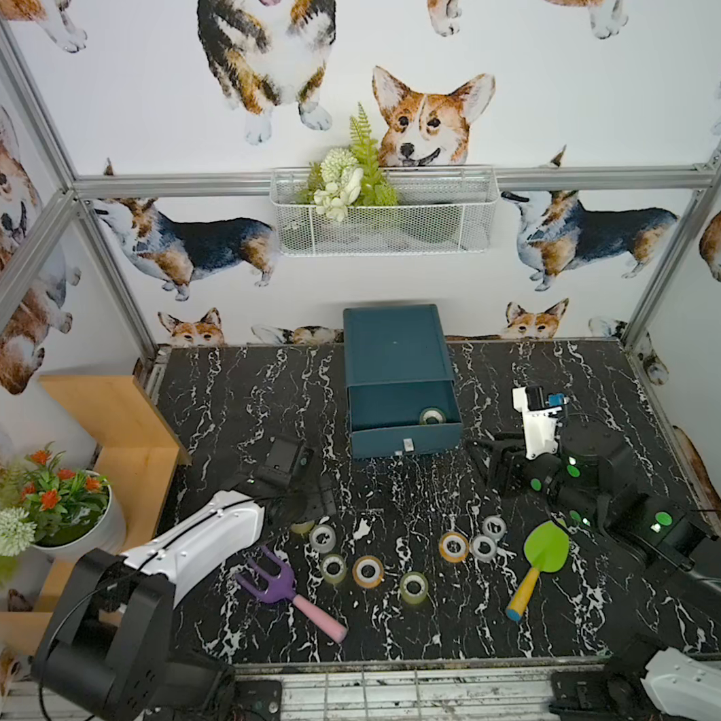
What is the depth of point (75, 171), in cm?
93.2
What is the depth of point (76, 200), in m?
0.933
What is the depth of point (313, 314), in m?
1.215
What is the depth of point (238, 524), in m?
0.584
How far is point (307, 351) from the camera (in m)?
1.233
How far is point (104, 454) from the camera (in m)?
0.977
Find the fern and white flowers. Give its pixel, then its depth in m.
(353, 177), 0.791 m
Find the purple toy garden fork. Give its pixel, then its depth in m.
(280, 583), 0.874 m
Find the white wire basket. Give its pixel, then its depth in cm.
(438, 210), 86.3 cm
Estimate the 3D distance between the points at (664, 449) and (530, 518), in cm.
34.5
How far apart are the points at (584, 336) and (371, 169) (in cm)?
75.0
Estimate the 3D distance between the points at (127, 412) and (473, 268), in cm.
75.6
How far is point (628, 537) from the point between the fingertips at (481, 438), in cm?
25.0
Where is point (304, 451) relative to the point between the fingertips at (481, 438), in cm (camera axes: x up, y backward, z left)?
-1.9, -0.1, 25.5
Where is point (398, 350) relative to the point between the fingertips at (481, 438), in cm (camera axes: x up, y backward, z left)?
14.2, -19.1, 11.0
